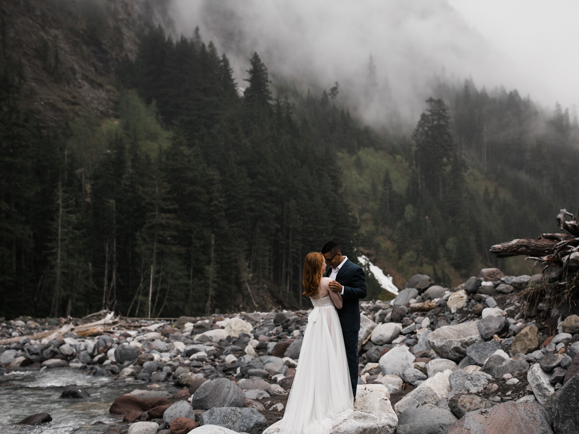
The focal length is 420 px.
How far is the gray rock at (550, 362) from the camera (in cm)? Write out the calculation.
Edges: (540, 367), (561, 355)
Physical size ≈ 33.5 cm
Size in the image = √((561 - 540)² + (367 - 355)²) = 24 px
Distance = focal length × physical size / size in the image = 420 × 33.5 / 24 = 586.2 cm
